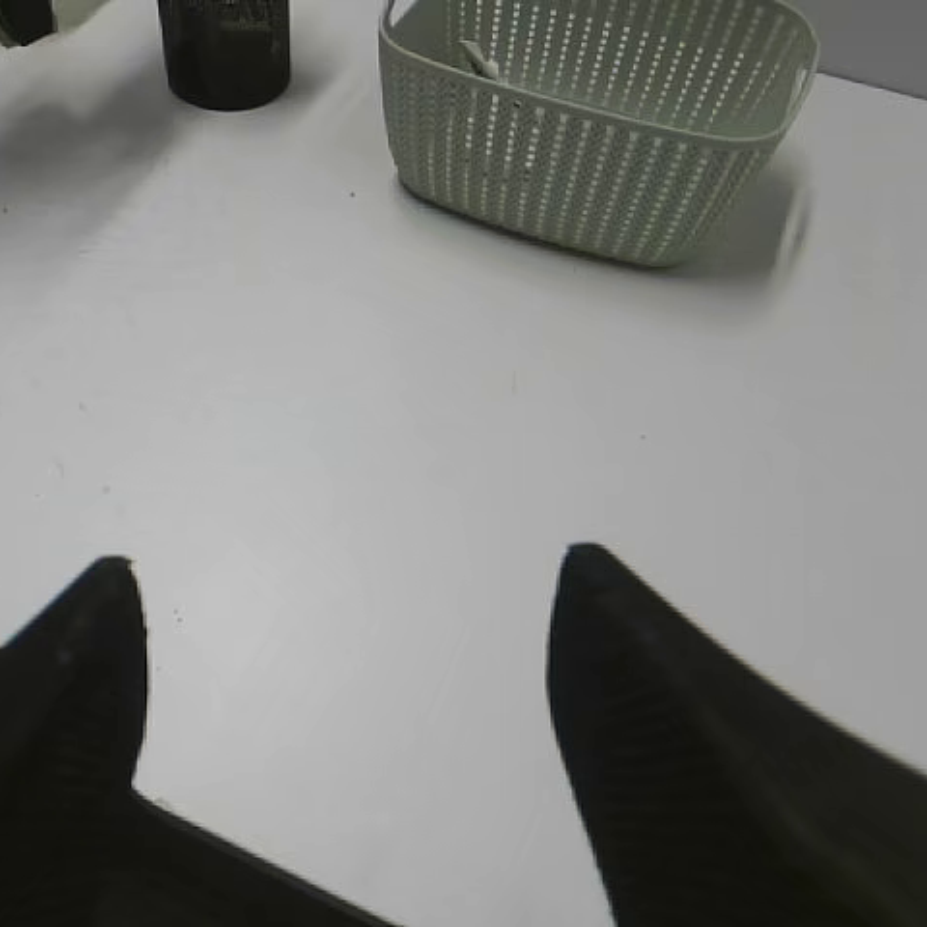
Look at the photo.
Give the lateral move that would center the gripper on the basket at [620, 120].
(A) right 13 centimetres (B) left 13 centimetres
(A)
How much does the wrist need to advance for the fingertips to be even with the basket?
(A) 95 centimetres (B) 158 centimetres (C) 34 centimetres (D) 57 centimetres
(C)
